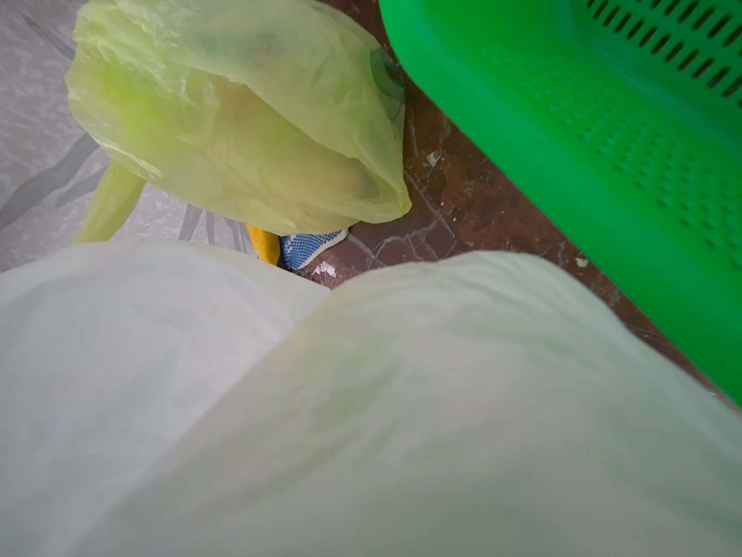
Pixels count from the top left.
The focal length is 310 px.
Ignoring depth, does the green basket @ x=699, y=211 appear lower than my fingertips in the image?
No.
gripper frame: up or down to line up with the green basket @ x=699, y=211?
The gripper should go up.
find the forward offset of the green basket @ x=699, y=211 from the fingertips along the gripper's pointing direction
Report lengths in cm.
The green basket @ x=699, y=211 is 2.5cm ahead.
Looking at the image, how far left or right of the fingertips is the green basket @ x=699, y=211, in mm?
From here, 86mm right.
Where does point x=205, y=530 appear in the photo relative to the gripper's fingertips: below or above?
Point x=205, y=530 appears below the gripper's fingertips in the photo.
